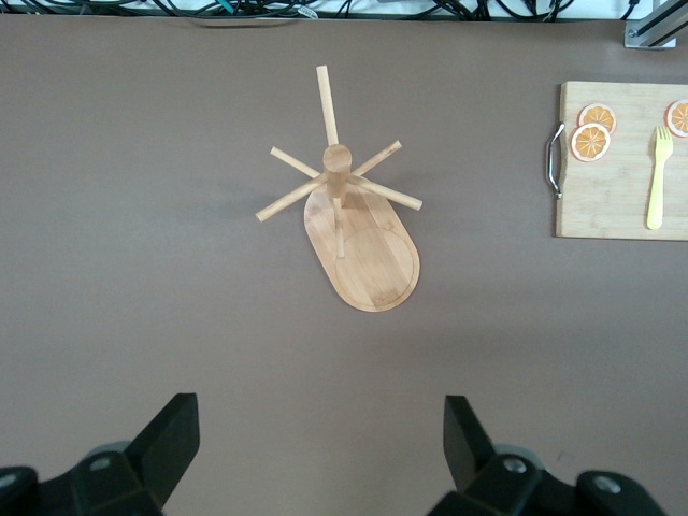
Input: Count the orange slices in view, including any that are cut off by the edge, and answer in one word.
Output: Three
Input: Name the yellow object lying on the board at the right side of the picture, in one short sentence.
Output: It is a yellow fork.
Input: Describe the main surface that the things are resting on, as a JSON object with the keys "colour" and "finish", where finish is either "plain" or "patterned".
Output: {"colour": "grey", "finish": "plain"}
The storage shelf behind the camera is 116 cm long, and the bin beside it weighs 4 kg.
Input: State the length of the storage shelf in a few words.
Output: 116 cm long
Input: Can you tell how far the mug tree seen at (x=360, y=231) is from the camera? I need it in centimeters. No need to be exact.
Output: 63 cm
Input: The surface at (x=650, y=391) is how far from the camera? I need it in centimeters. No need to be exact.
Output: 67 cm
